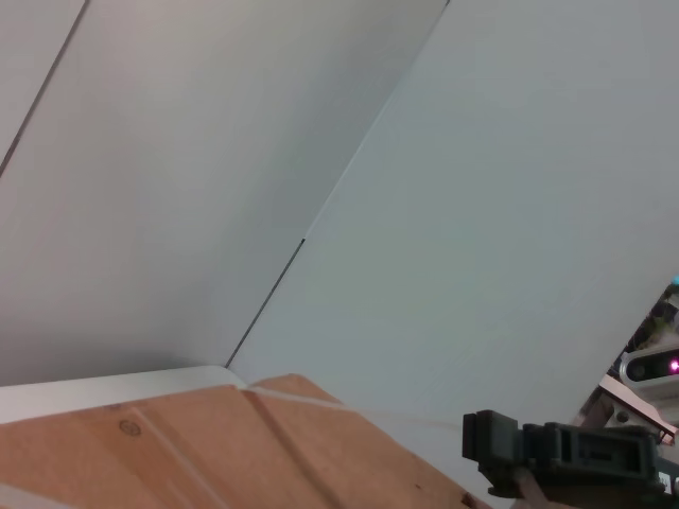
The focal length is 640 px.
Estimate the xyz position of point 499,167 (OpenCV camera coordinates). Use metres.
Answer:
(0.196, -0.107, 0.765)

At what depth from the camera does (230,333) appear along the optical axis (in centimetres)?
88.3

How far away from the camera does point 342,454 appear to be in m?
0.698

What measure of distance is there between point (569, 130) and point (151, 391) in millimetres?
557

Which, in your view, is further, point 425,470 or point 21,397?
point 425,470

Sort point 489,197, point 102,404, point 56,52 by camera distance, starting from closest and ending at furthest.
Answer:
point 56,52
point 102,404
point 489,197

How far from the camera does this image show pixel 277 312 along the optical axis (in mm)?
890

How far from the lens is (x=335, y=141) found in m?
0.819

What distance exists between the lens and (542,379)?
722mm

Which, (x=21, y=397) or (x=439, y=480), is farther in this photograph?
(x=439, y=480)

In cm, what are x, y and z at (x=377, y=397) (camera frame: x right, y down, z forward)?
(5.6, 17.5, 81.0)

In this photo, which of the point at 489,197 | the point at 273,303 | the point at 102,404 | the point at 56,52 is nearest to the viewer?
the point at 56,52

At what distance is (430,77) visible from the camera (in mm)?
815

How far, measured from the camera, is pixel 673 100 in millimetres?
687

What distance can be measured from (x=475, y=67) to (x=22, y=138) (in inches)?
20.16

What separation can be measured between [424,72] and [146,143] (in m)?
0.369

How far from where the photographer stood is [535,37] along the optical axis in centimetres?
75.8

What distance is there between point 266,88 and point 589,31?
14.43 inches

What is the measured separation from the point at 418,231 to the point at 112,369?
1.326 ft

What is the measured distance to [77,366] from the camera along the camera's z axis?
732mm

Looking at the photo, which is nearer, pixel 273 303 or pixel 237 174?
pixel 237 174

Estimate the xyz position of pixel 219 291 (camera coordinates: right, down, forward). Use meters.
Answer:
(-0.144, 0.043, 0.823)

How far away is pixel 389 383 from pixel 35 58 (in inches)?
20.62
